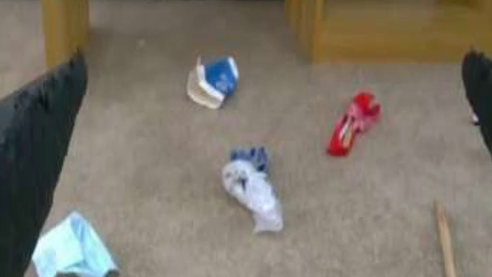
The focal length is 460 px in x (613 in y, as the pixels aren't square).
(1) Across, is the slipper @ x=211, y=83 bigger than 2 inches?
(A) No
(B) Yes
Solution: B
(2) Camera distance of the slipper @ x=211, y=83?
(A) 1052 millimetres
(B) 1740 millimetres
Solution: A
